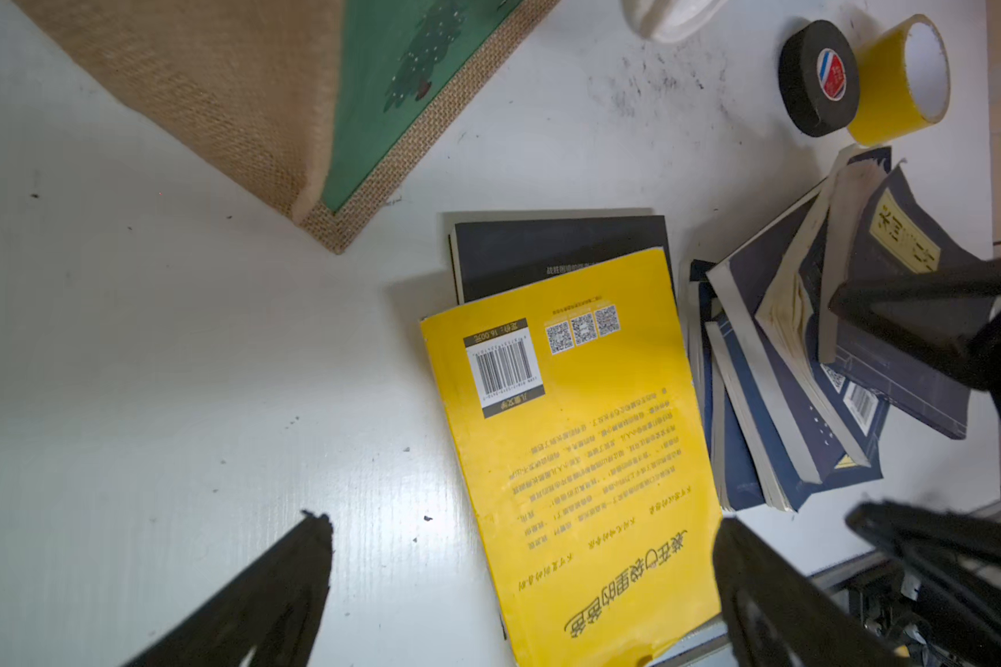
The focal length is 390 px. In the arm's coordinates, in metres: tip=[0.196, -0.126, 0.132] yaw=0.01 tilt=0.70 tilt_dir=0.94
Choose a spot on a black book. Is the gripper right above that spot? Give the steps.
Black book: at (558, 257)
Where the gripper would land: (420, 438)
Gap right in the image ~ 0.074 m
Gap up in the image ~ 0.093 m
Image right, in the arm's axes = (cos(yaw), sin(yaw)) = (cos(0.01), sin(0.01)) = (1.000, 0.010)
Image up, in the arm's axes = (-sin(yaw), cos(yaw)) = (-0.010, 1.000)
Move = gap right * image right + gap up * image up = 0.074 * (1.000, 0.010) + 0.093 * (-0.010, 1.000) = (0.073, 0.094) m
New position = tip + move = (0.196, -0.126) + (0.073, 0.094) = (0.269, -0.032) m
Distance to move = sqrt(0.073**2 + 0.094**2) = 0.119 m
Lined up (within 0.02 m)? 0.119 >= 0.02, so no
